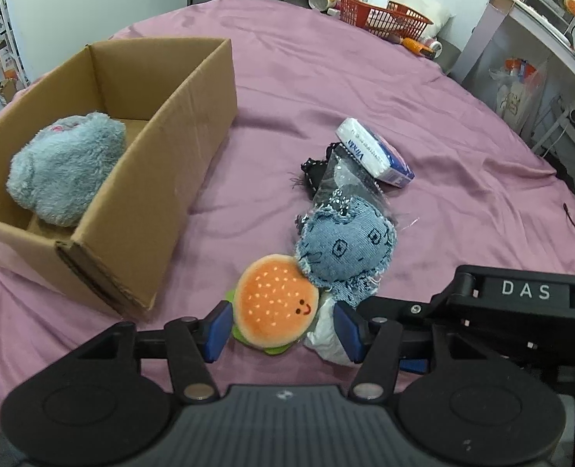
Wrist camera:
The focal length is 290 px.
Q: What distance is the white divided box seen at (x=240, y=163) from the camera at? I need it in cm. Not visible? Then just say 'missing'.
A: missing
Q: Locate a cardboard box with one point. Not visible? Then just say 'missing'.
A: (x=163, y=181)
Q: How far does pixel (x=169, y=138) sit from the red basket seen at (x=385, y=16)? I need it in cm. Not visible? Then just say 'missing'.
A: 57
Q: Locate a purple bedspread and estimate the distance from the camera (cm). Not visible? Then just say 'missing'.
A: (x=326, y=75), 32cm
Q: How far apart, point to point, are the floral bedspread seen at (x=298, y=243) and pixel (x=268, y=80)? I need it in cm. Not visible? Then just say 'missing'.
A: missing
